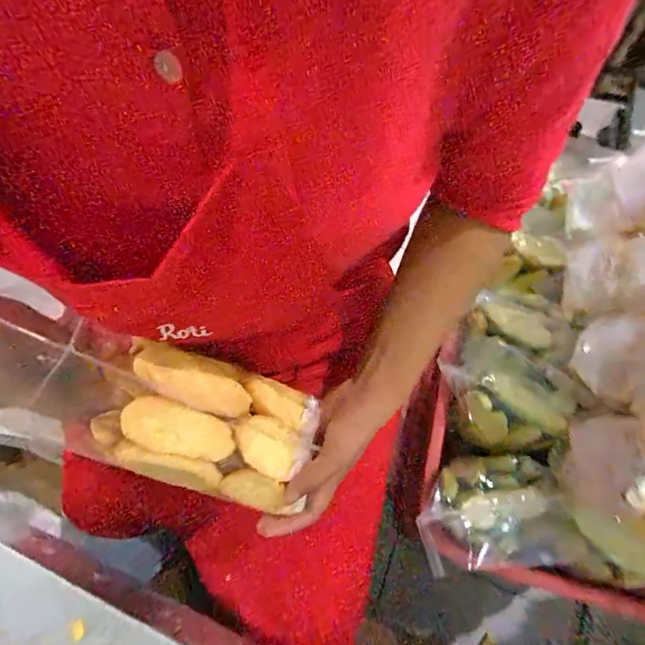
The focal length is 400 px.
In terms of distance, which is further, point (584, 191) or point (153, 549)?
point (584, 191)

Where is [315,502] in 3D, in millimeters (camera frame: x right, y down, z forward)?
(-7, 164, 365)

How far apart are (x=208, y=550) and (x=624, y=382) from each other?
19.23 inches

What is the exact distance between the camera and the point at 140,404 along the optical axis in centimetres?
27.7

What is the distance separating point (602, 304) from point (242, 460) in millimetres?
425

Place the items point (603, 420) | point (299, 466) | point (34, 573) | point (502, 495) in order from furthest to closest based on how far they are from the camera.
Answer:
1. point (34, 573)
2. point (502, 495)
3. point (603, 420)
4. point (299, 466)

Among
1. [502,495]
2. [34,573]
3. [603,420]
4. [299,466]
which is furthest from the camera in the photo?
[34,573]

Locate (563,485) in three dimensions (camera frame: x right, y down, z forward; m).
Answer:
(0.254, 0.173, 0.422)

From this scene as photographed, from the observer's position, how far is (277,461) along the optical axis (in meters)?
0.339

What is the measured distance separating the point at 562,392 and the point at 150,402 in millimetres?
440

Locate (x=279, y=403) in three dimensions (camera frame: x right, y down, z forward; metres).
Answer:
(-0.038, 0.072, 0.355)

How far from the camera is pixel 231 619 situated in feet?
1.416

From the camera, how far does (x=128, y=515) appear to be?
0.459 m

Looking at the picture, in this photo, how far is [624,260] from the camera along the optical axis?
42.8cm

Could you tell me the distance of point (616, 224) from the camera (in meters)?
0.446

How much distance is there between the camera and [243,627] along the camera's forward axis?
430 millimetres

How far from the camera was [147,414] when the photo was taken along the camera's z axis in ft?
0.920

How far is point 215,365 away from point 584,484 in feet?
1.257

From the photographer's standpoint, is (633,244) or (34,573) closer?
(633,244)

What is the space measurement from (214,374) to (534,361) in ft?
1.298

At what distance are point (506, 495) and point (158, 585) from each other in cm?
38.6

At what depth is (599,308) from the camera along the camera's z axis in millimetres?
458

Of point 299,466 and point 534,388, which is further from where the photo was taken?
point 534,388
